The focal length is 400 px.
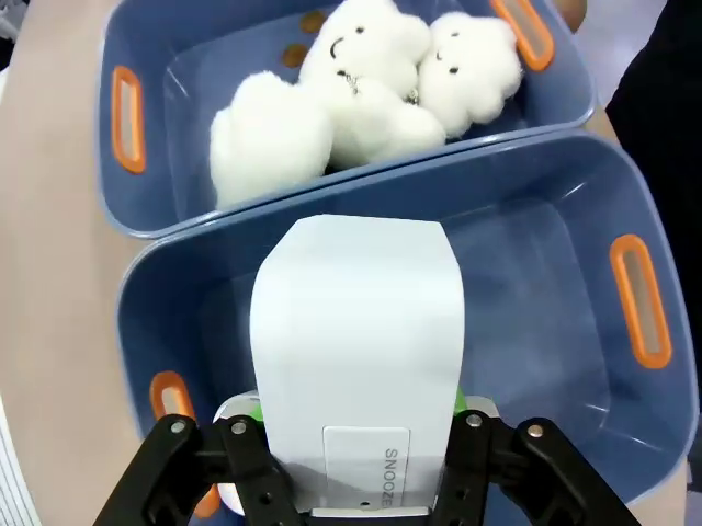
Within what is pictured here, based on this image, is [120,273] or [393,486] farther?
[120,273]

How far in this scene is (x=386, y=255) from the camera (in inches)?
3.63

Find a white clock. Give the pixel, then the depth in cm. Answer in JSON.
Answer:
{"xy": [358, 351], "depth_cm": 8.5}

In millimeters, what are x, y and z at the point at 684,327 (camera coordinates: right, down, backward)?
(176, 30, -160)

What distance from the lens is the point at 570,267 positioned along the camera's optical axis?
24.7cm

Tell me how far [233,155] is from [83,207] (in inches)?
7.25

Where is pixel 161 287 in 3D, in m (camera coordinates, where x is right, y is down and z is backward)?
(-0.104, 0.009, -0.196)

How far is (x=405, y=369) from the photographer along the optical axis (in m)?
0.09

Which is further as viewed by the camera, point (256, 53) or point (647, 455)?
point (256, 53)

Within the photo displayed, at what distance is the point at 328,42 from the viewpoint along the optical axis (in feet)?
0.72

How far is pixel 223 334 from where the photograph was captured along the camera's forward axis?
0.798ft

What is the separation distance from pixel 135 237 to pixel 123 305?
33 mm

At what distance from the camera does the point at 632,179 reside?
17.4 cm

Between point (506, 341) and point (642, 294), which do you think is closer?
point (642, 294)

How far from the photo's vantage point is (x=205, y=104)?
27.1cm

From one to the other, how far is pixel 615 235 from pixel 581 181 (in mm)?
38

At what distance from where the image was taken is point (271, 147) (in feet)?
0.62

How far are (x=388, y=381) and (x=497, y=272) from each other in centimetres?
18.4
